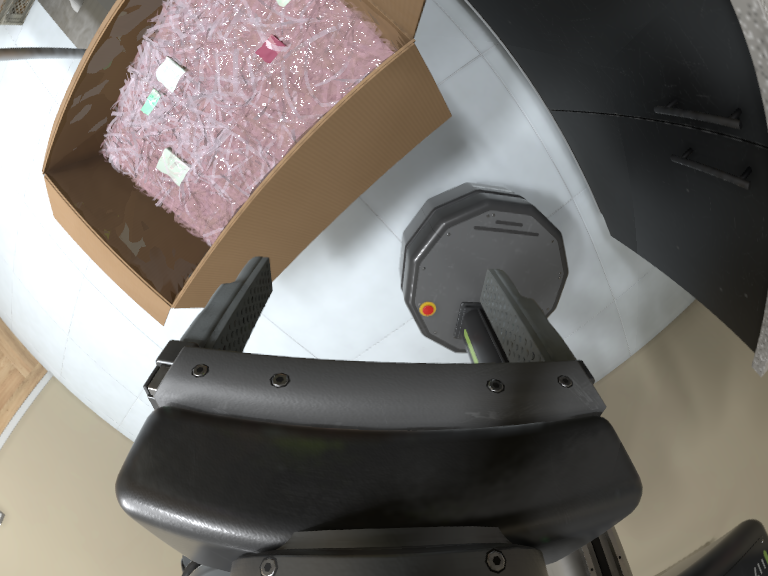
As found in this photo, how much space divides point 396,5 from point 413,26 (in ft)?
0.127

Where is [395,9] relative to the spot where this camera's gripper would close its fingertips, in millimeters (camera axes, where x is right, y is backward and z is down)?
(17, -136, -345)

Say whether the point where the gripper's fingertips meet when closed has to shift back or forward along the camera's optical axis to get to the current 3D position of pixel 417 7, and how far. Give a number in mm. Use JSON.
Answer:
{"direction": "forward", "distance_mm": 72}

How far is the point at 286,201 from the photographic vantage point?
546 mm

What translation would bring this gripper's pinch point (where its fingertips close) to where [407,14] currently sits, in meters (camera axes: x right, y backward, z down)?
(0.030, -0.119, -0.315)

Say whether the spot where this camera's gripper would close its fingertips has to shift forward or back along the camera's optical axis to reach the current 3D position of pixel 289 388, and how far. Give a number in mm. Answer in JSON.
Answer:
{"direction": "back", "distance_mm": 97}

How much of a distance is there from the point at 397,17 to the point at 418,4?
140mm

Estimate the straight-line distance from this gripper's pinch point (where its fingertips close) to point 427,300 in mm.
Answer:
757

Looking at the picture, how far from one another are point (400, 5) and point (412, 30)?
69 mm

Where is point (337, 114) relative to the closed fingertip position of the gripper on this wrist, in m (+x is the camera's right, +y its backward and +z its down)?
(-0.067, -0.272, -0.256)

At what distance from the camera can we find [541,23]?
45.3 cm

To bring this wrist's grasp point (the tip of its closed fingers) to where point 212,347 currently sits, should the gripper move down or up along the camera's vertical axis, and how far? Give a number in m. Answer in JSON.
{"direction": "down", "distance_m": 0.024}

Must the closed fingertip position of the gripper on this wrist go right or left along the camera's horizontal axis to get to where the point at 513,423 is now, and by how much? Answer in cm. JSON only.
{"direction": "right", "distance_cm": 3.1}

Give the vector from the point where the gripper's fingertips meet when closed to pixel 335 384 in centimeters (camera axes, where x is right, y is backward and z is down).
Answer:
(-0.8, 9.4, 2.6)

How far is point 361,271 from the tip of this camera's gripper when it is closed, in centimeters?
98.9

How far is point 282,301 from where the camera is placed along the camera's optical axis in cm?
120.0

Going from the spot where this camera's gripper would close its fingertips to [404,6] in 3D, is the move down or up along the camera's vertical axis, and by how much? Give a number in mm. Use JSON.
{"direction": "up", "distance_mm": 307}

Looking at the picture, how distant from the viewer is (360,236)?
3.554ft

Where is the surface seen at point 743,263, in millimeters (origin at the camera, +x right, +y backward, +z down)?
(658, -325, -45)

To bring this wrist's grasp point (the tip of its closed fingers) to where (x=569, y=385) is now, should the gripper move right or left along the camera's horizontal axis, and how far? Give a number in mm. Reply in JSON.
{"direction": "right", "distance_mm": 51}
